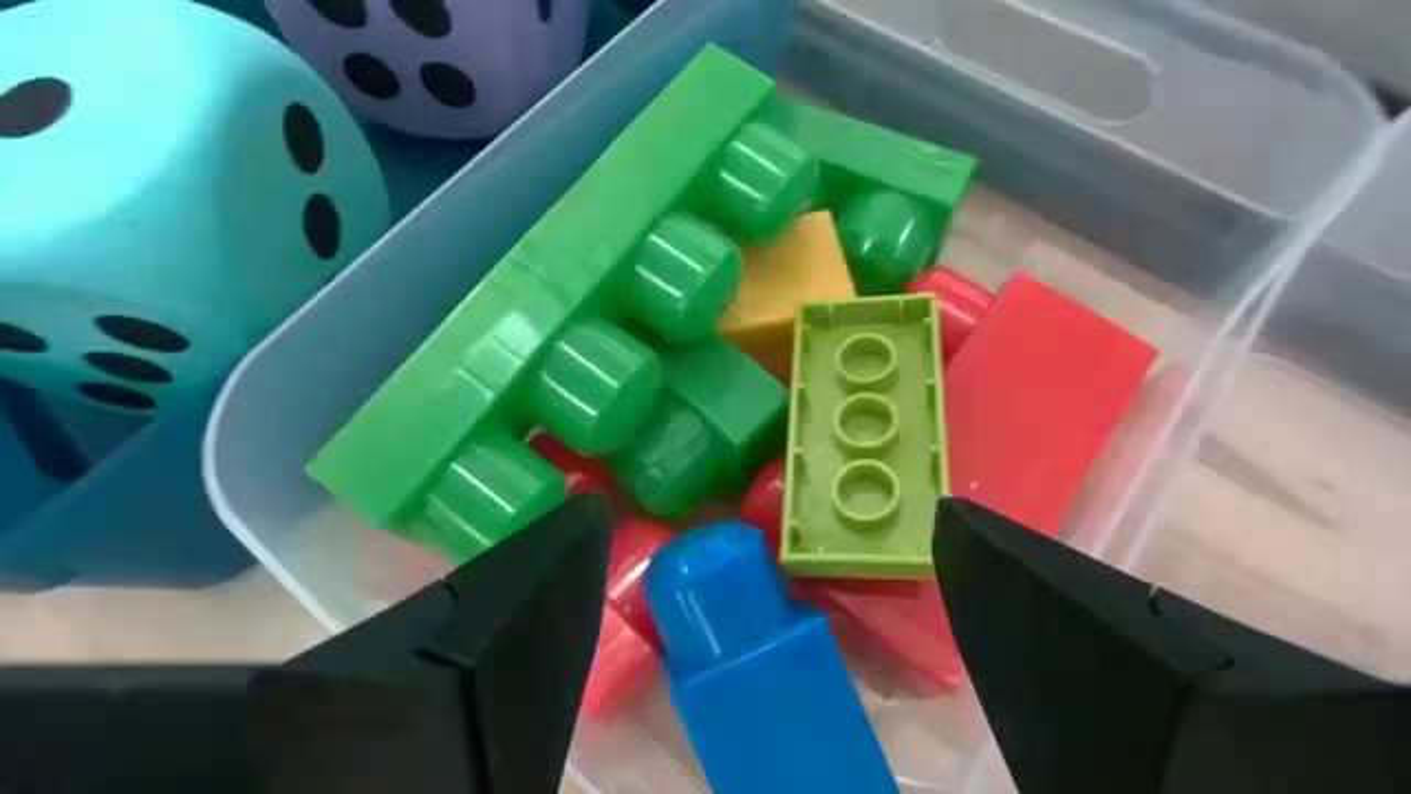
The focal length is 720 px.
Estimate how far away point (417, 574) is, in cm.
18.5
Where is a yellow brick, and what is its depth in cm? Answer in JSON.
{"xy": [796, 287], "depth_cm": 17.9}
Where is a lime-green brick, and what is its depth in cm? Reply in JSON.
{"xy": [867, 437], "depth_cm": 15.3}
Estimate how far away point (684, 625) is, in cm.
14.0
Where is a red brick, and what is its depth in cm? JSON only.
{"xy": [1048, 362], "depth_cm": 16.7}
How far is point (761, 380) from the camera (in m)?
0.17
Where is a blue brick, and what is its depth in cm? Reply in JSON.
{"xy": [739, 640], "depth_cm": 13.8}
